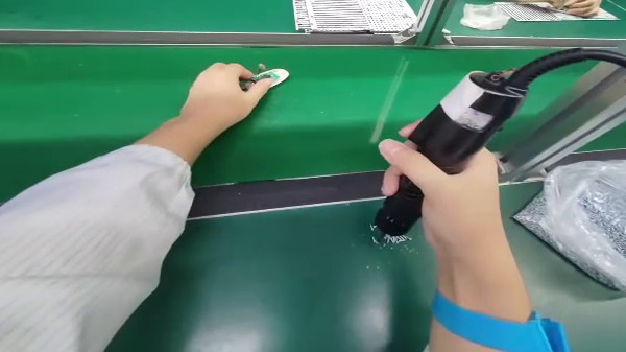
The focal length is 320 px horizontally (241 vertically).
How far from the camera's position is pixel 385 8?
22.12 inches

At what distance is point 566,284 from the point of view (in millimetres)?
350

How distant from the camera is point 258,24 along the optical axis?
1.153 m

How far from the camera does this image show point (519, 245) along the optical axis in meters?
0.363

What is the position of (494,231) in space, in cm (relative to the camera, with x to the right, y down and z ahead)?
(11.7, 4.8, 21.6)

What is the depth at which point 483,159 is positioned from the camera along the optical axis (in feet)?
0.738

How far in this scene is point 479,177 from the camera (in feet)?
0.713

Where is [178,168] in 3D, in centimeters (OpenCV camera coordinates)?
(-11.2, -1.2, 31.3)

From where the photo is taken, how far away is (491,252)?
215mm

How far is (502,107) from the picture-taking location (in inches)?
6.54

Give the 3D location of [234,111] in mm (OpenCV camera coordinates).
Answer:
(-92, -99, 393)

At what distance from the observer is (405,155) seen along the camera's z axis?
0.712 ft
